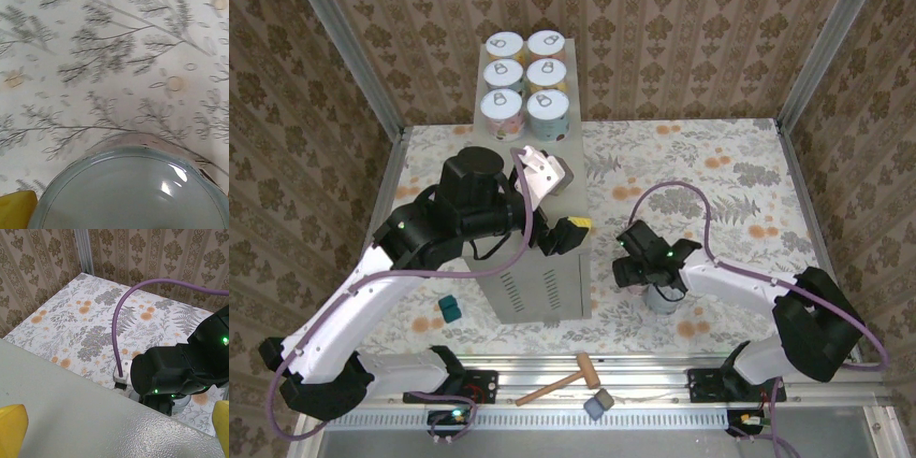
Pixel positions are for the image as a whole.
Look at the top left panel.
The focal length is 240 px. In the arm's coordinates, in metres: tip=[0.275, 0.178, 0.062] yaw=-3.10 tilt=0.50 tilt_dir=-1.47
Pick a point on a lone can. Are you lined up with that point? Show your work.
Lone can: pixel (134, 209)
Spot straight below the gripper: (132, 202)
Gap right in the image ≈ 0.001 m
Gap up in the image ≈ 0.002 m
Image right, in the arm's axes = (cos(yaw), sin(yaw)) = (cos(-3.10), sin(-3.10)) = (-0.999, -0.042)
Image up, in the arm's axes = (-sin(yaw), cos(yaw)) = (0.042, -0.999)
Move = gap right * image right + gap up * image up = 0.001 * (-0.999, -0.042) + 0.002 * (0.042, -0.999) = (-0.001, -0.002) m
Target = tip + move = (0.275, 0.178) + (-0.001, -0.002) = (0.274, 0.176) m
Length of the move = sqrt((-0.001)^2 + (-0.002)^2) = 0.002 m
Lined up (within 0.02 m)? 0.002 < 0.02, so yes
